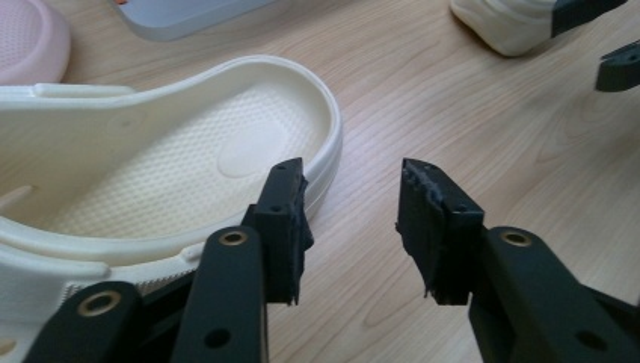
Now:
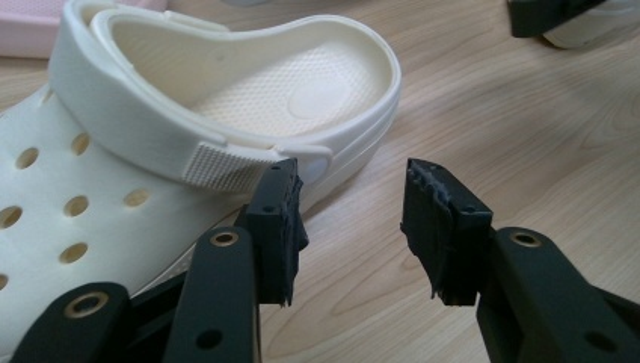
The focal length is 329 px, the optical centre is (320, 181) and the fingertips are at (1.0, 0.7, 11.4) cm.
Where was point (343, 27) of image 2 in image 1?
[273, 67]
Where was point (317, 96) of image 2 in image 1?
[251, 147]
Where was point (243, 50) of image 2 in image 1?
[154, 110]
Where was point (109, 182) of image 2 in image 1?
out of view
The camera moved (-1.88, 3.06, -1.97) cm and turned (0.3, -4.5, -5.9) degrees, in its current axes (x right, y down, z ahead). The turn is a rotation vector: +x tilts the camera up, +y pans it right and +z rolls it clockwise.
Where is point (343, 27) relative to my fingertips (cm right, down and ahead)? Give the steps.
Same point in image 1: (273, 67)
Lens distortion: small
Without the rotation = (273, 67) rotated by (-0.3, 4.5, 5.9) degrees = (311, 67)
Disparity in y = 67 − 27 = 40 px
Pixels from centre = 67 − 181 = -114 px
Depth = (focal length × move down − pixels from centre × move ahead) / disparity = (329 × 3.06 − (-114) × (-1.97)) / 40 = (1006.74 − 224.58) / 40 = 782.16 / 40 = 19.6 cm
Right of the camera = (x − centre x) × depth / focal length = (343 − 320) × 19.6 / 329 = 1.4 cm
Down from the camera = (y − centre y) × depth / focal length = (27 − 181) × 19.6 / 329 = -9.2 cm
Offset = (right, down, depth) − fingertips = (1.4, -9.2, 19.6) − (1.0, 0.7, 11.4) = (0.4, -9.9, 8.2) cm
Is that point where the fingertips would close? no
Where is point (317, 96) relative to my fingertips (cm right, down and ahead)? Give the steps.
Same point in image 1: (251, 147)
Lens distortion: small
Without the rotation = (251, 147) rotated by (-0.3, 4.5, 5.9) degrees = (281, 144)
Disparity in y = 144 − 96 = 48 px
Pixels from centre = 144 − 181 = -37 px
Depth = (focal length × move down − pixels from centre × move ahead) / disparity = (329 × 3.06 − (-37) × (-1.97)) / 48 = (1006.74 − 72.89) / 48 = 933.85 / 48 = 19.5 cm
Right of the camera = (x − centre x) × depth / focal length = (317 − 320) × 19.5 / 329 = -0.2 cm
Down from the camera = (y − centre y) × depth / focal length = (96 − 181) × 19.5 / 329 = -5.0 cm
Offset = (right, down, depth) − fingertips = (-0.2, -5.0, 19.5) − (1.0, 0.7, 11.4) = (-1.2, -5.7, 8.1) cm
Is that point where the fingertips would close? no
